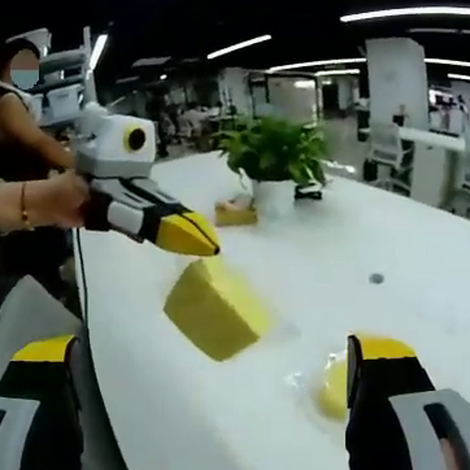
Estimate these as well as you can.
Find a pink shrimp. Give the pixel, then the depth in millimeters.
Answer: I don't see a pink shrimp.
